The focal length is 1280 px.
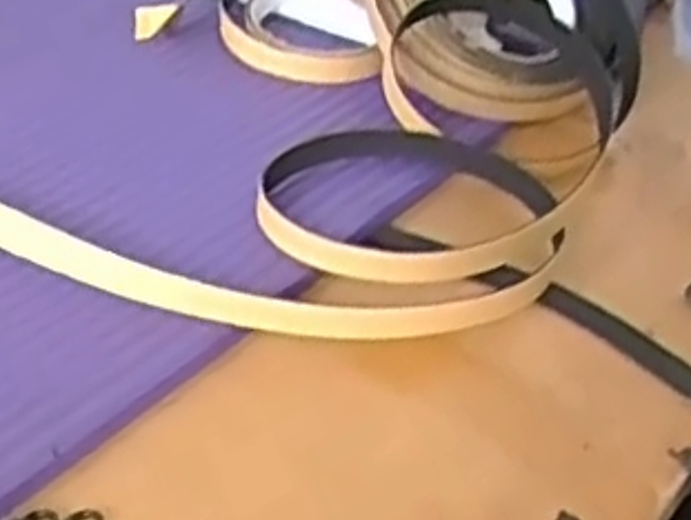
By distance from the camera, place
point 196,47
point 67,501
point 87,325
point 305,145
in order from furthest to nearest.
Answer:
point 196,47 → point 305,145 → point 87,325 → point 67,501

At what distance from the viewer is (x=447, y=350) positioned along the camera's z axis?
18.81 inches

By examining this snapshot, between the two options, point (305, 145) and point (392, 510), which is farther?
point (305, 145)

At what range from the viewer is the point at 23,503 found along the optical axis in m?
0.390

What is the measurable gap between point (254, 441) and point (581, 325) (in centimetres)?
15.6

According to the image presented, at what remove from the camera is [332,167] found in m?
0.585

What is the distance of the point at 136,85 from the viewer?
63.9 centimetres

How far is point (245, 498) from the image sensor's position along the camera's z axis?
404 millimetres

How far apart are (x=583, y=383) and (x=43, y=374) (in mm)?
198

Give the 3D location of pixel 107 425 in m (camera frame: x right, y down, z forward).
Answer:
(-0.081, 0.056, 0.427)

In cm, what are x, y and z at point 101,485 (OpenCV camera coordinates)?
(-7.8, 7.2, 40.2)

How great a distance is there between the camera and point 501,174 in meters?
0.571

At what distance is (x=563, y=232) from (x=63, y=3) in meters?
0.323

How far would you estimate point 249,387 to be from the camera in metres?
0.451

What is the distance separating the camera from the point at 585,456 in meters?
0.458

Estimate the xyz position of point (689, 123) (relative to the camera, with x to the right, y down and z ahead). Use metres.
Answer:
(0.177, -0.070, 0.679)

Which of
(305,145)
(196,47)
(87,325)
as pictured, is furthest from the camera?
(196,47)

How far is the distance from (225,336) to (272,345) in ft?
0.062

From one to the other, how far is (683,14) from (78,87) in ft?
1.101

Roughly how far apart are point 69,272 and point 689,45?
39.2 centimetres

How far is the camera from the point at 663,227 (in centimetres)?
60.9

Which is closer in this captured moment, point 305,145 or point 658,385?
point 658,385

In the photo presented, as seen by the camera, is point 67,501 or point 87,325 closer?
point 67,501
